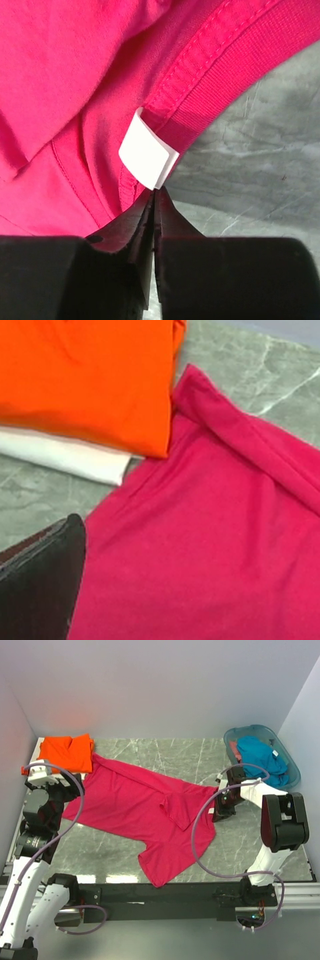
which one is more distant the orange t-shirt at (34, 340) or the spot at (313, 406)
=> spot at (313, 406)
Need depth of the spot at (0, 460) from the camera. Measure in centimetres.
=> 49.4
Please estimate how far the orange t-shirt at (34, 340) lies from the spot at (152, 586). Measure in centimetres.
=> 24.3
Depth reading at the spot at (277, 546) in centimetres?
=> 47.8
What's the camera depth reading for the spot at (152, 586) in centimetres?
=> 44.5
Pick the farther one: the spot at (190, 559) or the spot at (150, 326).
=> spot at (150, 326)
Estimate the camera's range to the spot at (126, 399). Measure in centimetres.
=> 49.5
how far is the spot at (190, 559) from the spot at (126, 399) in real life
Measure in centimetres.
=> 15.2
